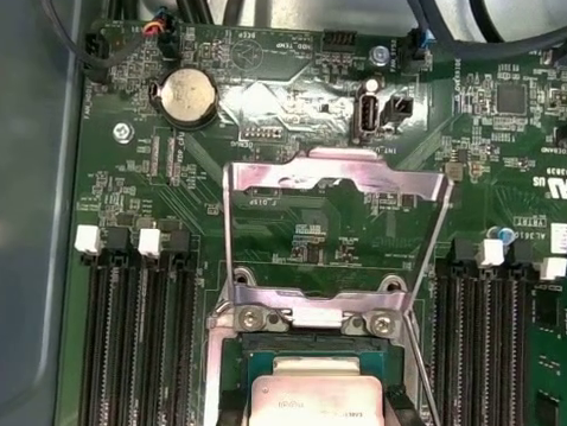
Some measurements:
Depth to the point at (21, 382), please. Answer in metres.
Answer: 0.15 m
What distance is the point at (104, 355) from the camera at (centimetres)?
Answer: 17 cm
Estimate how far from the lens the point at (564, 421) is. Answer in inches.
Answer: 6 in
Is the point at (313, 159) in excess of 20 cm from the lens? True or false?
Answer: false
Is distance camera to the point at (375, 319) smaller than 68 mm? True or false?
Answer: false
